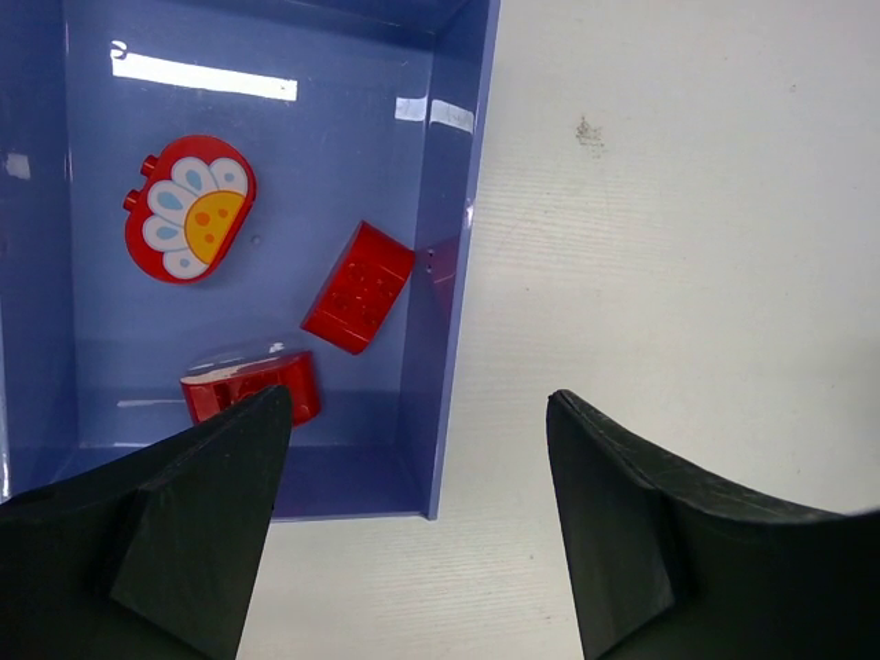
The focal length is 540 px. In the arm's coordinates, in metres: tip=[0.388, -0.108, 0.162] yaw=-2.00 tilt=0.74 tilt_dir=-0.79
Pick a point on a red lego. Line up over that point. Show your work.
Red lego: at (359, 294)
Spot straight below the gripper: (349, 326)
Gap right in the image ≈ 0.005 m
Gap up in the image ≈ 0.014 m
Image right, in the arm's axes = (cos(yaw), sin(yaw)) = (cos(-2.00), sin(-2.00)) = (-0.416, -0.909)
Image up, in the arm's axes = (-sin(yaw), cos(yaw)) = (0.909, -0.416)
Move = gap right × image right + gap up × image up = 0.005 × (-0.416, -0.909) + 0.014 × (0.909, -0.416) = (0.011, -0.010) m
New position = tip + move = (0.388, -0.108) + (0.011, -0.010) = (0.399, -0.118) m
Distance to move = √(0.011² + (-0.010)²) = 0.015 m
Lined up to begin with (within 0.02 m)? 0.015 < 0.02, so yes
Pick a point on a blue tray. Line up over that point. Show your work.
Blue tray: at (355, 116)
Spot straight below the gripper: (349, 326)
Gap right in the image ≈ 0.007 m
Gap up in the image ≈ 0.099 m
Image right, in the arm's axes = (cos(yaw), sin(yaw)) = (cos(-2.00), sin(-2.00)) = (-0.416, -0.909)
Image up, in the arm's axes = (-sin(yaw), cos(yaw)) = (0.909, -0.416)
Move = gap right × image right + gap up × image up = 0.007 × (-0.416, -0.909) + 0.099 × (0.909, -0.416) = (0.087, -0.048) m
New position = tip + move = (0.388, -0.108) + (0.087, -0.048) = (0.475, -0.156) m
Distance to move = √(0.087² + (-0.048)²) = 0.099 m
Lined up to begin with (within 0.02 m)? 0.099 ≥ 0.02, so no
